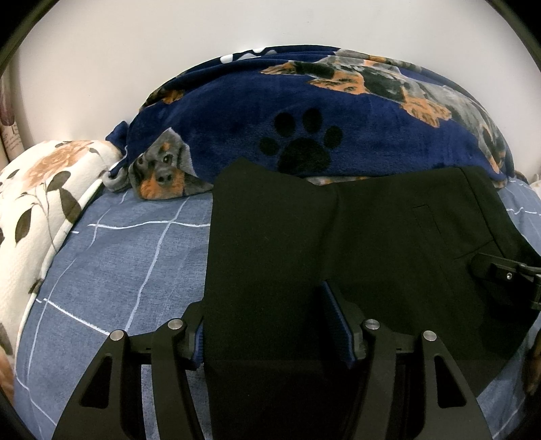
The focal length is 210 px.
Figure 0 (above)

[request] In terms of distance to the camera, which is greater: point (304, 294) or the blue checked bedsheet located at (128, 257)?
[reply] The blue checked bedsheet located at (128, 257).
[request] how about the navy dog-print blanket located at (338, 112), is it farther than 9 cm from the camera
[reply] Yes.
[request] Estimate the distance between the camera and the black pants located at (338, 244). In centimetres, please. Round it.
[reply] 13 cm.
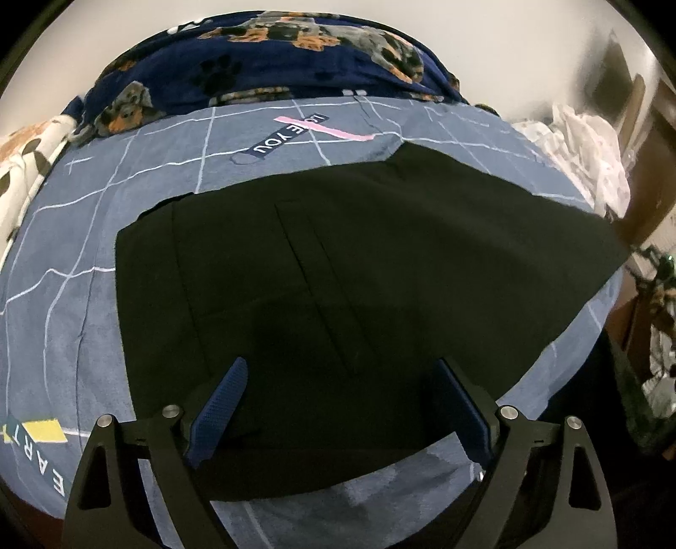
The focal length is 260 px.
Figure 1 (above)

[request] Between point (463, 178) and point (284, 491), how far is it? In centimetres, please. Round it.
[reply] 29 cm.
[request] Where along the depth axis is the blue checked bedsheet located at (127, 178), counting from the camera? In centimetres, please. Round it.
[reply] 19 cm.
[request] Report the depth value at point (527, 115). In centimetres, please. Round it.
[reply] 73 cm.
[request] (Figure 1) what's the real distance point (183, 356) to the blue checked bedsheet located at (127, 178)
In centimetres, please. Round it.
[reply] 23 cm.
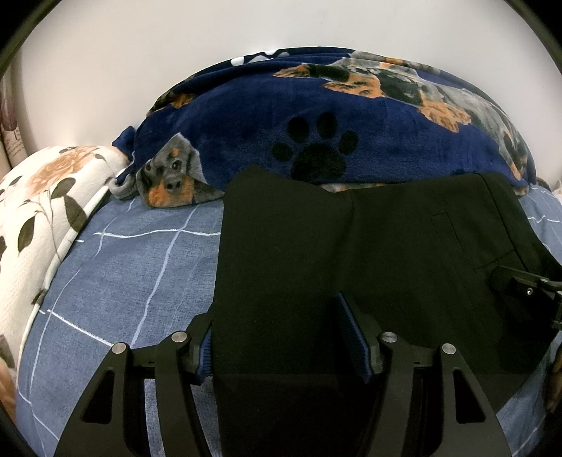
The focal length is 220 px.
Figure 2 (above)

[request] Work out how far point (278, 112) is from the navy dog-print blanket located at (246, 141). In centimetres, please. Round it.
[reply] 4 cm.
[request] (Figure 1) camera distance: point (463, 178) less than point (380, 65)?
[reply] Yes.
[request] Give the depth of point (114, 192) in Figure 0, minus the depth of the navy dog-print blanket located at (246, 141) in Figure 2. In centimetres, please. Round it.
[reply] 7 cm.
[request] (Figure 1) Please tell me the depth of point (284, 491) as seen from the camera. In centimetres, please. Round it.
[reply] 8 cm.
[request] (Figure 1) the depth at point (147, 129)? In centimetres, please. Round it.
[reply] 24 cm.
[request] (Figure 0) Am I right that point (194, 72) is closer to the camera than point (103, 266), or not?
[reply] No.
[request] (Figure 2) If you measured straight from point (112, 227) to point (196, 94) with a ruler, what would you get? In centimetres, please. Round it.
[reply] 22 cm.
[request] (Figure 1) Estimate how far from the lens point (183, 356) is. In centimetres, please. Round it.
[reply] 10 cm.
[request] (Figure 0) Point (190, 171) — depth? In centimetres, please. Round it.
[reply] 19 cm.
